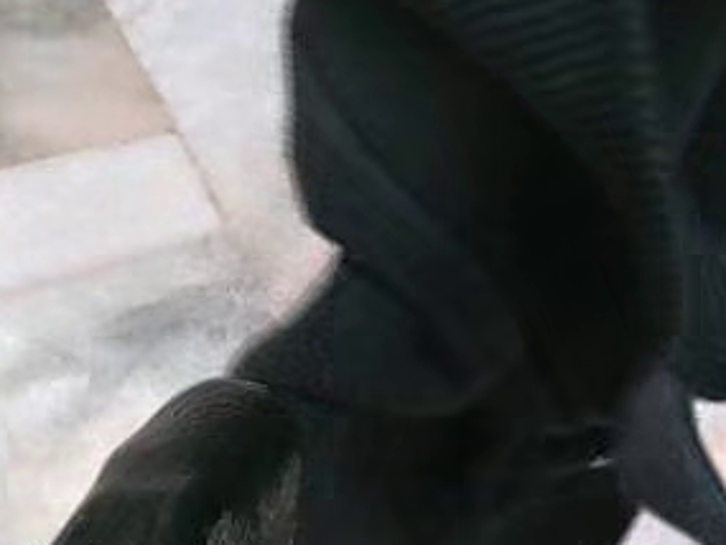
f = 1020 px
Q1. Distance of point 3,418 from the lens?
A1. Roughly 80.1 centimeters.

Q2. whether point 64,98 is farther from the viewer than point 233,454
Answer yes or no.
A2. Yes.

Q3. Between point 59,240 and point 64,98, how far is it?
A3. Straight line: 14.2 centimeters.

Q4. Let me know the depth of point 126,255.
A4. It's about 87.3 centimeters away.

Q5. quick q: point 123,215 under 40 centimeters from the cam? Answer yes or no.
A5. No.

Q6. Range to point 105,133?
A6. Around 92.9 centimeters.

